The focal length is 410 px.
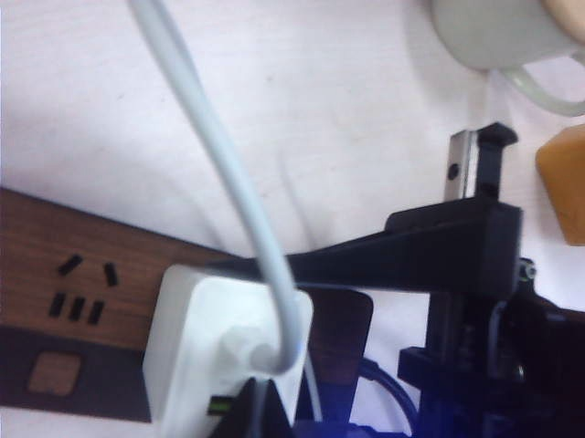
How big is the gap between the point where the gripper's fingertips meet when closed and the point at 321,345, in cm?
9.2

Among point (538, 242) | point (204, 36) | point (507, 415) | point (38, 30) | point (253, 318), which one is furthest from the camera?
point (538, 242)

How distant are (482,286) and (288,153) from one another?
134 millimetres

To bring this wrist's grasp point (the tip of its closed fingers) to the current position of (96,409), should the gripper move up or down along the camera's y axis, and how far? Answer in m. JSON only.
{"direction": "down", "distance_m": 0.028}

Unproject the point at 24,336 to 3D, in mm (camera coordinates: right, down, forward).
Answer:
(-90, 38, 135)

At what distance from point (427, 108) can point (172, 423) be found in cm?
22.4

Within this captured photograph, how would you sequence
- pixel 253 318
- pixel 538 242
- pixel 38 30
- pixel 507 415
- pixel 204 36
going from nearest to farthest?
pixel 253 318 → pixel 507 415 → pixel 38 30 → pixel 204 36 → pixel 538 242

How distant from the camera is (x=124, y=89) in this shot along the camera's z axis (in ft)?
0.59

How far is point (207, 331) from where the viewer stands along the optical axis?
0.311 feet

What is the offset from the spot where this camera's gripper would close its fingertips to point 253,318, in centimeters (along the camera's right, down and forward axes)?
(-0.2, -1.5, 0.3)

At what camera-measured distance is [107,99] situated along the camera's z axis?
176 millimetres

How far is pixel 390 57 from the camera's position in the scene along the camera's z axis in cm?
24.1

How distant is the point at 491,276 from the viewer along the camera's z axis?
0.321ft

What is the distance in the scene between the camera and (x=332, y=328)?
18.6cm

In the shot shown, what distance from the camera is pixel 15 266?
13.4 cm

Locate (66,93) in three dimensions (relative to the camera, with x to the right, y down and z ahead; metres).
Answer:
(-0.095, -0.051, 0.169)

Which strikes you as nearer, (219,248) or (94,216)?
(94,216)

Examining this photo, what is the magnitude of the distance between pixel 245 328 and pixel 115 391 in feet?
0.27

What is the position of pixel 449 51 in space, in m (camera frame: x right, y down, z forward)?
(0.093, -0.106, 0.261)

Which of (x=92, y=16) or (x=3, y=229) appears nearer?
(x=3, y=229)

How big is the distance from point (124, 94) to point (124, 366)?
0.11 meters

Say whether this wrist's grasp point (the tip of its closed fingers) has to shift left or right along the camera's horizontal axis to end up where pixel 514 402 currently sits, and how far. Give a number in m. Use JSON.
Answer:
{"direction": "right", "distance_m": 0.076}

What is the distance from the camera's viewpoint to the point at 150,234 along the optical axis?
15.2cm

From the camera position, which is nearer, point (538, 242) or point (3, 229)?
point (3, 229)

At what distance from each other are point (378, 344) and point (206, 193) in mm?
129

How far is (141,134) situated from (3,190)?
6.1cm

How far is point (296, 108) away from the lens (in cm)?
21.5
